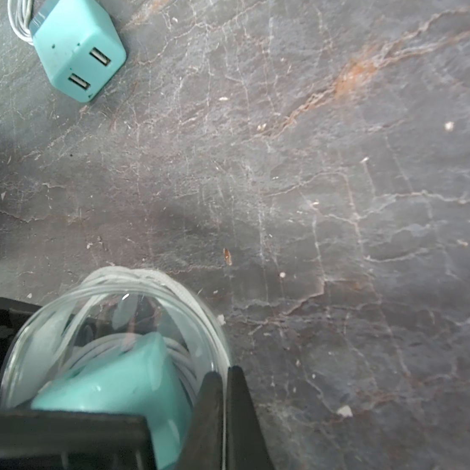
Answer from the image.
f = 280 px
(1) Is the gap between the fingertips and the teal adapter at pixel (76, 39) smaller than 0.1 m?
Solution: nope
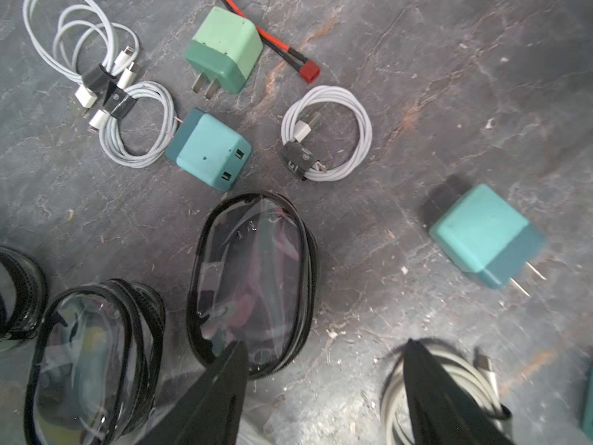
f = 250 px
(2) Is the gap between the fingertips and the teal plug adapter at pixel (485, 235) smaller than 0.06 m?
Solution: nope
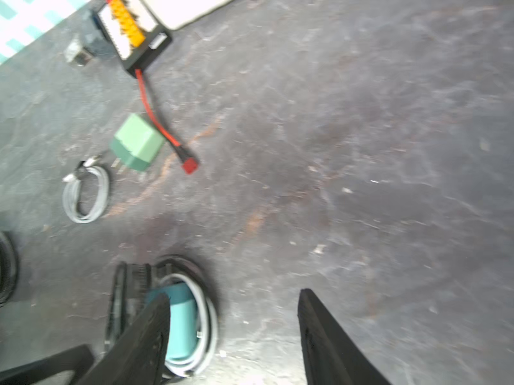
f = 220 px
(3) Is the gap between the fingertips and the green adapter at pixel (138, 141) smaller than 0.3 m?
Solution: yep
